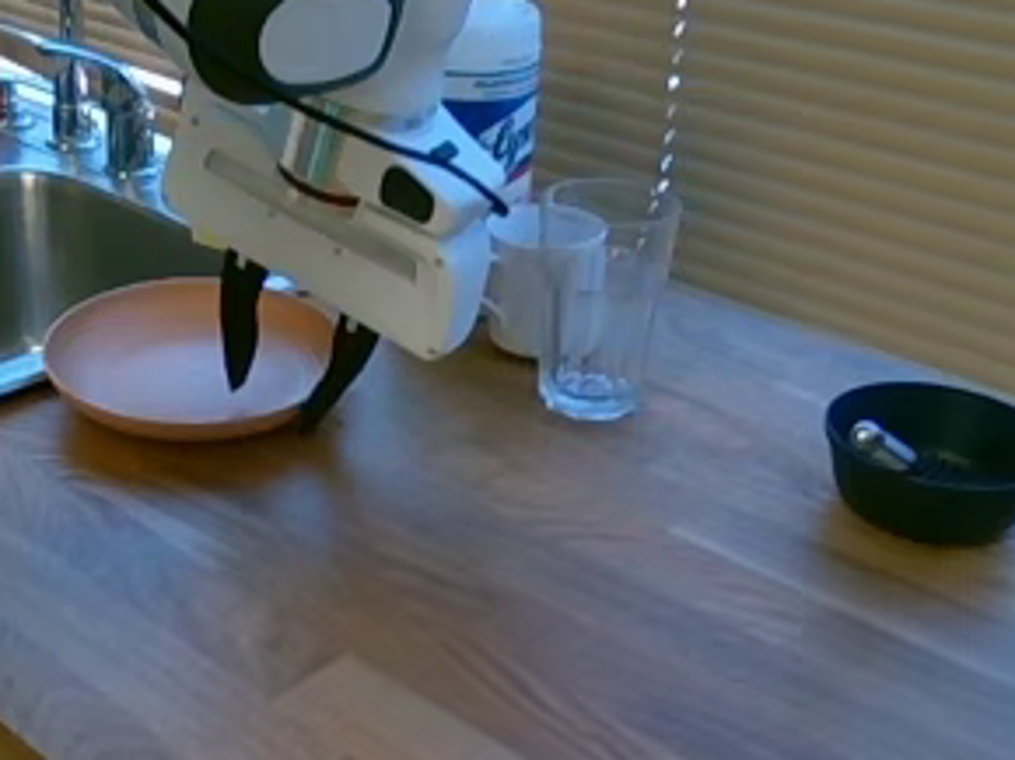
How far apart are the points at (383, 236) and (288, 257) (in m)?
0.064
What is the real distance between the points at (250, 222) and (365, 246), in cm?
7.4
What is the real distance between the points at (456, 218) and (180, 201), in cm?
18.7
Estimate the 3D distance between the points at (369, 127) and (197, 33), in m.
0.123
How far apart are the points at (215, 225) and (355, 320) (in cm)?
9.8
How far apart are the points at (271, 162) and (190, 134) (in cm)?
5.4
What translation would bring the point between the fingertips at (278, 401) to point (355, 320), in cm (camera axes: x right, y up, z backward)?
4.7, 3.9, 7.6
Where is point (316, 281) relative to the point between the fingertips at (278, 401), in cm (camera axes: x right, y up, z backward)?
2.6, 5.9, 8.3
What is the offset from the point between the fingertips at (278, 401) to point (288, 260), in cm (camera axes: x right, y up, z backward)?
1.0, 7.1, 7.9
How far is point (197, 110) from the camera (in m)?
0.755
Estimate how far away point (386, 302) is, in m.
0.745
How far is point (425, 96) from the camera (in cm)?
68.4
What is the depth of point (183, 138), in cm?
76.9
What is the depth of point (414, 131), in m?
0.693
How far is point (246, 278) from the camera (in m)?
0.800
